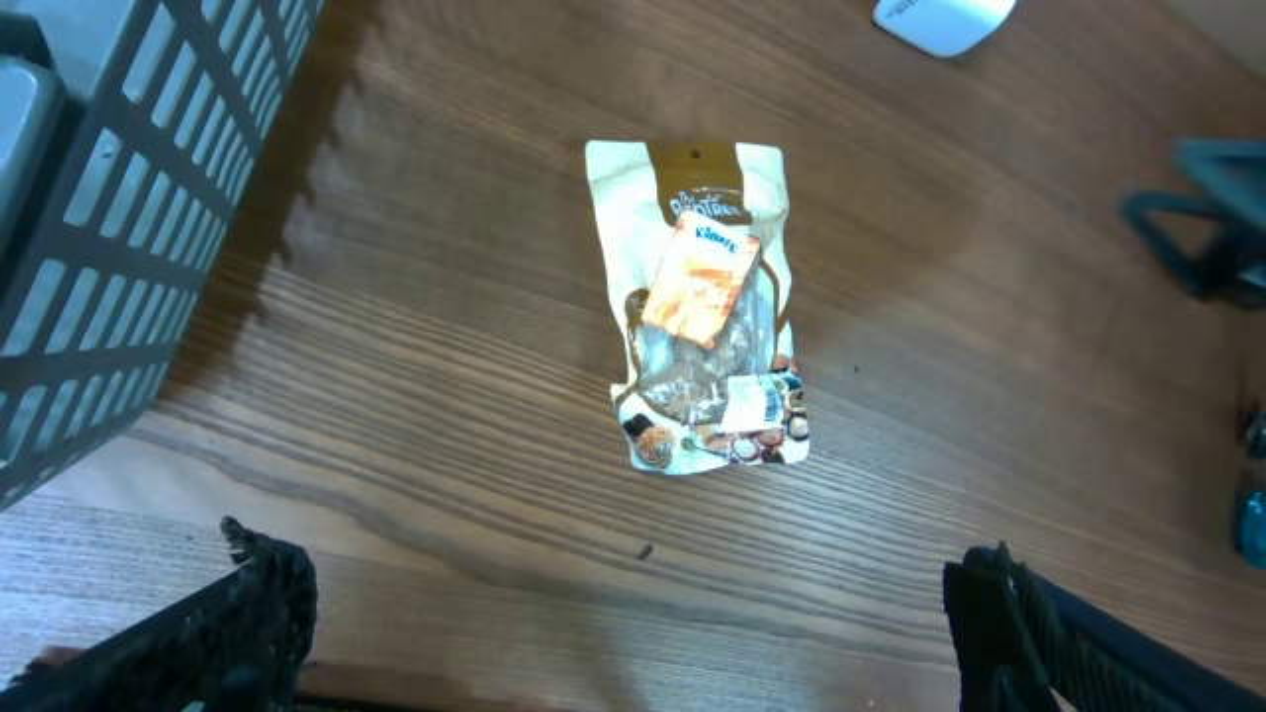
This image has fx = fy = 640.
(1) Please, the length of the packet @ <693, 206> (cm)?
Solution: 22.1 centimetres
